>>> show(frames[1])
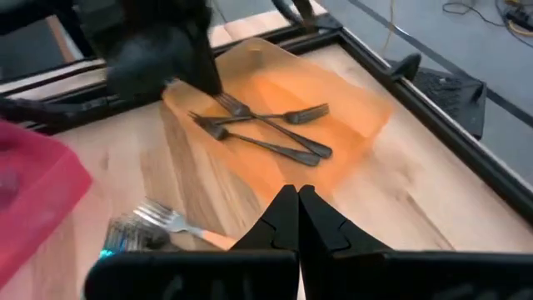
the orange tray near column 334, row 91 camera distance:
44.9 cm
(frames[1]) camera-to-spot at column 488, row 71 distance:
171.7 cm
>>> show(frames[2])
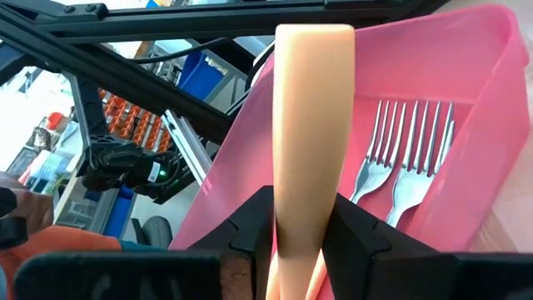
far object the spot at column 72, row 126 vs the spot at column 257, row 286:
the spot at column 72, row 126
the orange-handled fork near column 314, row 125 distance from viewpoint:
6.8 cm
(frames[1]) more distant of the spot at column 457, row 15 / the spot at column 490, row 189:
the spot at column 457, row 15
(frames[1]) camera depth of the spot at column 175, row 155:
38.9 cm
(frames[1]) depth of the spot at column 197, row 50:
22.9 cm
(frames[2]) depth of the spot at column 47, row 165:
217.7 cm
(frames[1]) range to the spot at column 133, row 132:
41.9 cm
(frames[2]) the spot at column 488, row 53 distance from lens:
11.4 cm
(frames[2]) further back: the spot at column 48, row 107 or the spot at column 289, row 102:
the spot at column 48, row 107
